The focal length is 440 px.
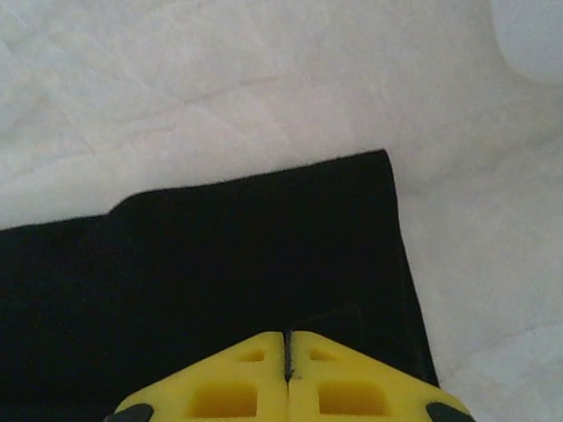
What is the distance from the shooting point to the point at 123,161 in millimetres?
152

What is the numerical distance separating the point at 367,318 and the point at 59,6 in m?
0.15

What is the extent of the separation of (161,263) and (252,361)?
3.12 inches

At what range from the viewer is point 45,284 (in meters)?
0.15

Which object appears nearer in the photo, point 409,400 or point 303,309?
point 409,400

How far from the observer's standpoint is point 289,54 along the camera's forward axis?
149 mm

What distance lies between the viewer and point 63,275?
151 mm

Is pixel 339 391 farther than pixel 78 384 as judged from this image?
No

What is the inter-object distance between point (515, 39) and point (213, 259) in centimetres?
12.8

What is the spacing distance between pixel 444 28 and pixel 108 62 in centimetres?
11.8

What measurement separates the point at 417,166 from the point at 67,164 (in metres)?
0.12

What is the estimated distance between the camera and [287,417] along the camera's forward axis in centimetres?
6.2

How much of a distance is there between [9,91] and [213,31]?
0.08 meters

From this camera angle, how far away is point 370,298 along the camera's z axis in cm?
14.6

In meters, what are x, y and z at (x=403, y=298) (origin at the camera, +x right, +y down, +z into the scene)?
(0.041, 0.029, 0.147)

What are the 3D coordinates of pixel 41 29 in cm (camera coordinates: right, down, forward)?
(-8.5, -6.4, 15.0)

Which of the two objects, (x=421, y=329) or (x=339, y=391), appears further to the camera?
(x=421, y=329)

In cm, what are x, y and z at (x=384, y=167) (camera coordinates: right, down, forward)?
(3.5, -1.5, 14.7)

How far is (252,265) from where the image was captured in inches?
5.81

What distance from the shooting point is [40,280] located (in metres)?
0.15

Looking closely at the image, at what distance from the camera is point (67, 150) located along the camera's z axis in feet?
0.50
